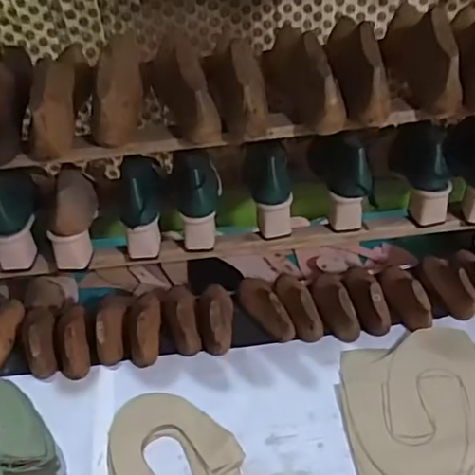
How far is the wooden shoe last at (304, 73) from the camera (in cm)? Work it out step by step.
Edge pixels: (282, 27), (335, 132)
Actual size: about 15.8 cm
Size in pixels = sqrt((335 - 282)^2 + (132 - 27)^2) = 118 px
Focal length: about 580 px
Depth = focal length * actual size / size in pixels = 580 * 15.8 / 118 = 77.7 cm
